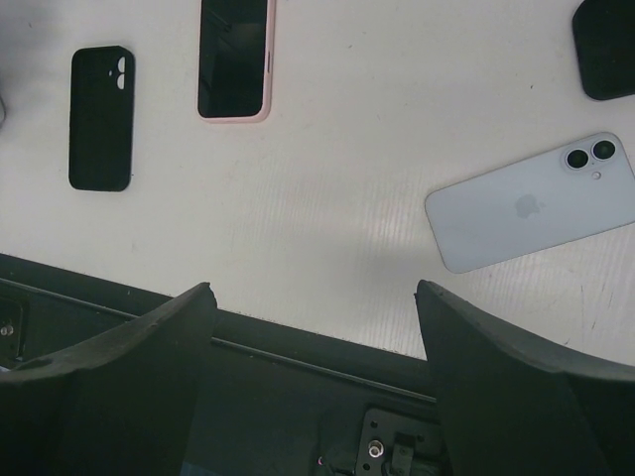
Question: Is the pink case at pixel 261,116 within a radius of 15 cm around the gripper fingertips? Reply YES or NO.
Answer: NO.

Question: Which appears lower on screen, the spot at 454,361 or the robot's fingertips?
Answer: The spot at 454,361.

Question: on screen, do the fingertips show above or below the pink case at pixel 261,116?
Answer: Below.

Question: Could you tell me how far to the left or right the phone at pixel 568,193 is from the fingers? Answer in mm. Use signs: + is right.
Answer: 190

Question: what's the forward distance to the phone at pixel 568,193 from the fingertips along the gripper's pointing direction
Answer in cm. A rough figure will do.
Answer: 13

